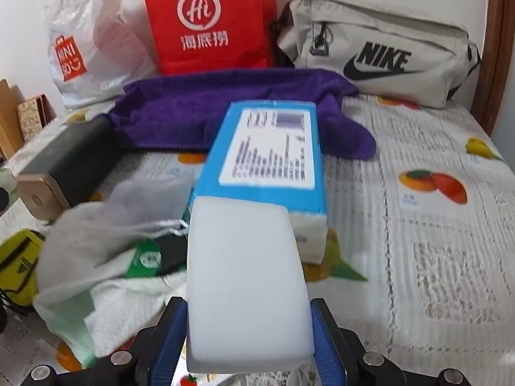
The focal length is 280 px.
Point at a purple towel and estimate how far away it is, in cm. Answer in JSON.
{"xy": [171, 111], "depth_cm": 40.1}
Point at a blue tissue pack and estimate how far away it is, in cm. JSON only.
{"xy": [265, 155], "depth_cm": 20.2}
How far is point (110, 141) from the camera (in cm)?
30.3
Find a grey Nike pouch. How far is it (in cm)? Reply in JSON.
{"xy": [392, 51], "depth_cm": 34.6}
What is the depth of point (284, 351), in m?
0.103
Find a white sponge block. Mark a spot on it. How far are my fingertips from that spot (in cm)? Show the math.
Where the fingertips would meet: pixel (250, 309), depth ≈ 12.9 cm
White sponge block: pixel (250, 320), depth ≈ 10.9 cm
Ahead = object depth - fingertip depth = 10.9 - 12.9 = -2.0 cm
Right of the fingertips ≈ 0.0 cm
Down from the fingertips ≈ -0.1 cm
Straight-line distance = sqrt(ahead^2 + right^2 + down^2) = sqrt((-2.0)^2 + 0.0^2 + (-0.1)^2) = 2.0 cm
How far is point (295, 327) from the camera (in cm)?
10.9
